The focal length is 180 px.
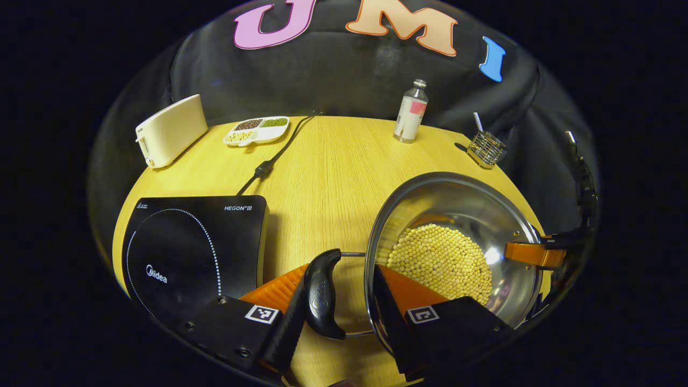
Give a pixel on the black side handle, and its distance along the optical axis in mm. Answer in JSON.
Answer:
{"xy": [323, 296], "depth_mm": 89}

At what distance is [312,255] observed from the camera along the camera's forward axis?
0.598 feet

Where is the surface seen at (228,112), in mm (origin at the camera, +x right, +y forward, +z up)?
(-415, 439, 343)

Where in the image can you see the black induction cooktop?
[187, 246]

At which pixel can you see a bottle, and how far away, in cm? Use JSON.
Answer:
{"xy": [410, 110], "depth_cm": 32.4}

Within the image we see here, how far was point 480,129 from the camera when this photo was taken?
330 mm

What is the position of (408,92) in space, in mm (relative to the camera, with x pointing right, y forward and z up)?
(148, 307, 273)

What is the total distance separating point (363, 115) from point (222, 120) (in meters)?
0.514

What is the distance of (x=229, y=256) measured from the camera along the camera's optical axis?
12.0 centimetres

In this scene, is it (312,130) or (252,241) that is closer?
(252,241)

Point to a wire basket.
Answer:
(487, 148)

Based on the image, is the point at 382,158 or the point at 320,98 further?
the point at 320,98

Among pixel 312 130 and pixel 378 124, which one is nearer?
pixel 312 130

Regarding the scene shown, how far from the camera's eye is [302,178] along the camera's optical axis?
0.271 m

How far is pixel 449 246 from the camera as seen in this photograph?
18.2cm

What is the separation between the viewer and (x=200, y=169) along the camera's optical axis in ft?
0.871

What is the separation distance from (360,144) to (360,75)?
0.877 feet

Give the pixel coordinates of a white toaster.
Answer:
[172, 129]

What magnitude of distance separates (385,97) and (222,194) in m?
0.515

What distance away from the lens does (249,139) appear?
1.022 feet

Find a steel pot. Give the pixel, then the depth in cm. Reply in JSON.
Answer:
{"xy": [473, 214], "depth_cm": 18.8}

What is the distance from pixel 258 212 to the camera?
15.8 centimetres

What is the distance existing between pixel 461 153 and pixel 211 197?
1.884 feet
